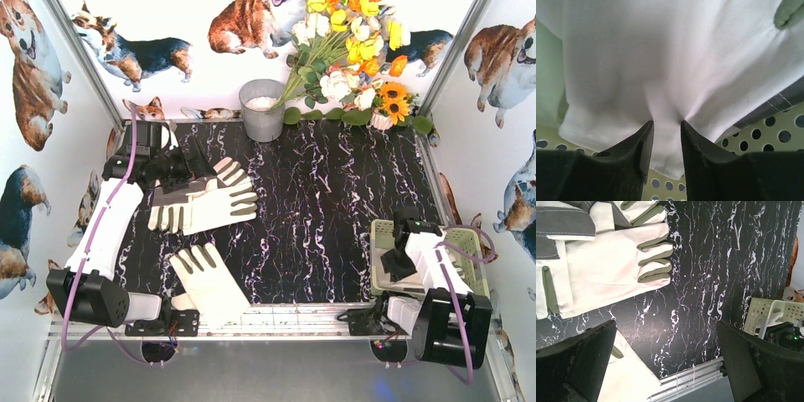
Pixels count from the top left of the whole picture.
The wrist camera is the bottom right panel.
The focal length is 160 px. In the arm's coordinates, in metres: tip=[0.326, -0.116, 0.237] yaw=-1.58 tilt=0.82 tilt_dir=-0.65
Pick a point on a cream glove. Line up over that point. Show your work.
Cream glove: at (607, 272)
Spot straight below the gripper: (609, 290)
Error right in the image ≈ -0.001 m
Error up in the image ≈ 0.035 m
Image right, in the arm's axes = (cos(yaw), sin(yaw)) = (cos(-1.58), sin(-1.58)) = (-0.009, -1.000)
Image up, in the arm's axes = (-sin(yaw), cos(yaw)) = (1.000, -0.009)
Move = error right × image right + error up × image up = -0.001 × (-0.009, -1.000) + 0.035 × (1.000, -0.009) = (0.035, 0.001) m
Goal = tip + move = (0.326, -0.116) + (0.035, 0.001) = (0.361, -0.115) m
Distance to move = √(0.035² + 0.001²) = 0.035 m
Lined up to begin with (within 0.02 m)? 0.035 ≥ 0.02, so no
